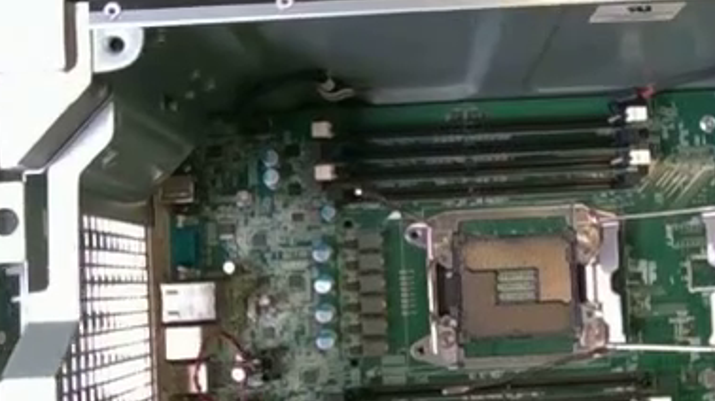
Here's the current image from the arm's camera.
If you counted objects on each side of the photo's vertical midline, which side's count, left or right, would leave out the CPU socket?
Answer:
Left
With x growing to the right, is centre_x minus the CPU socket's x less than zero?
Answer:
Yes
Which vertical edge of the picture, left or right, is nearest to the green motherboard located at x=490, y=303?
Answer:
Right
